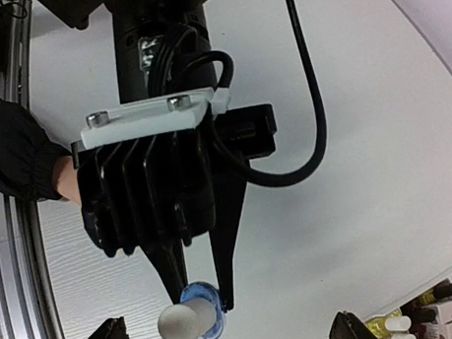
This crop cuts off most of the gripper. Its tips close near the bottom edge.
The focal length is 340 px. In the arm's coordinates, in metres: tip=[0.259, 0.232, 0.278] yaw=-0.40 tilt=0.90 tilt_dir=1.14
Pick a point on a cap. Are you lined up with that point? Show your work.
Cap: at (396, 323)
Going straight down, the gripper lands at: (223, 327)
Offset right in the image ~ 0.181 m
Offset up in the image ~ -0.019 m
Image right, in the arm's axes = (cos(yaw), sin(yaw)) = (cos(-0.40), sin(-0.40)) = (0.921, -0.389)
Image up, in the arm's axes = (-sin(yaw), cos(yaw)) = (0.389, 0.921)
Move = offset right * image right + offset up * image up = 0.181 * (0.921, -0.389) + (-0.019) * (0.389, 0.921) = (0.159, -0.088) m
Target = tip + move = (0.259, 0.232) + (0.159, -0.088) = (0.418, 0.144) m
Distance to move = sqrt(0.159**2 + (-0.088)**2) = 0.182 m
Lined up (within 0.02 m)? 0.182 >= 0.02, so no
